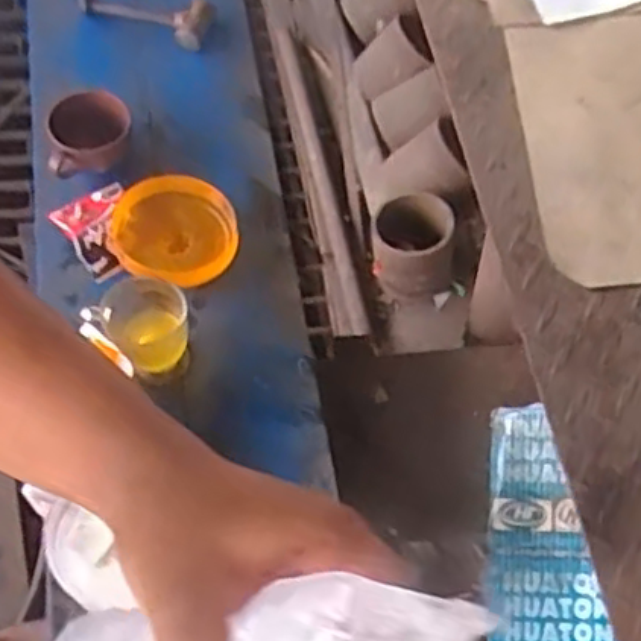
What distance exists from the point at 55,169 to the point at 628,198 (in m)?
0.65

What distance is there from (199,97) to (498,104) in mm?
550

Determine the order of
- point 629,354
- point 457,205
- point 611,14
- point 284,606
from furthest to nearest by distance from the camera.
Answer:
point 457,205, point 611,14, point 629,354, point 284,606

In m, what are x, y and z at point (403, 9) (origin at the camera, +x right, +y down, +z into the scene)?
(0.165, -0.606, 1.775)

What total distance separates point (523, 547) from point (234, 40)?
28.66 inches

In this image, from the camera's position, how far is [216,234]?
0.96 meters

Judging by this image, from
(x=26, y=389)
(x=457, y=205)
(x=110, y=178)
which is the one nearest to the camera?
(x=26, y=389)

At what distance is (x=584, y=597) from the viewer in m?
0.88

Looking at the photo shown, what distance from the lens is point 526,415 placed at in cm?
96.7

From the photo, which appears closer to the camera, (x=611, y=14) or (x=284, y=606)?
(x=284, y=606)

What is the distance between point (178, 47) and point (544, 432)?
658 mm

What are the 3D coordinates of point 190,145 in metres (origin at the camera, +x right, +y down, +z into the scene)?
(-0.149, -0.203, 1.070)

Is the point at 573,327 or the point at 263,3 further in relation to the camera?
the point at 263,3

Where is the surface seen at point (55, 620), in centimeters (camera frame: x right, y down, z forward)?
(-36.2, 41.3, 122.8)

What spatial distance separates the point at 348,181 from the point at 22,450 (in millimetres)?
1420

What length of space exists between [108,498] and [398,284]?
4.105ft

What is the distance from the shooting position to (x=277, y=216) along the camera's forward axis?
104.0 cm

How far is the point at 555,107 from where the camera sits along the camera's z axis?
0.64 m

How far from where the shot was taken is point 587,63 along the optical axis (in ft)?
2.14

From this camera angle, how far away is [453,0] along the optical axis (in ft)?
2.35

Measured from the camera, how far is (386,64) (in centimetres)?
180.7

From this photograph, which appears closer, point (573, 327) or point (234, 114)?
point (573, 327)

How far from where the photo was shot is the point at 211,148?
1.06m
